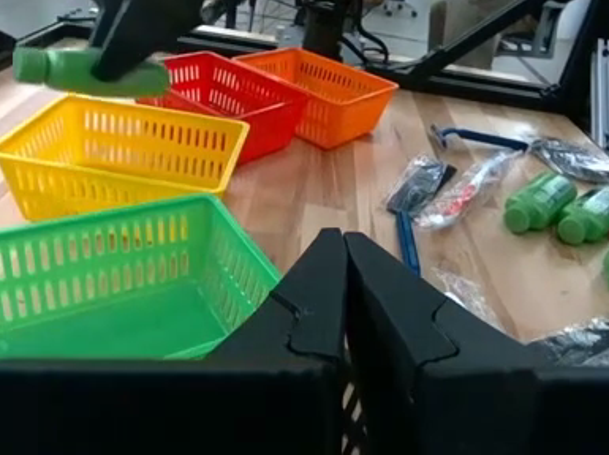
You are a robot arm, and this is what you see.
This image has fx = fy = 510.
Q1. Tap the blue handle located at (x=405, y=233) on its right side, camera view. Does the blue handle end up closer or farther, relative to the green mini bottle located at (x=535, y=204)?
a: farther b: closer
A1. a

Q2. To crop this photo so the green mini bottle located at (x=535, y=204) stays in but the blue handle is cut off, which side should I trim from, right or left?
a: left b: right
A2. a

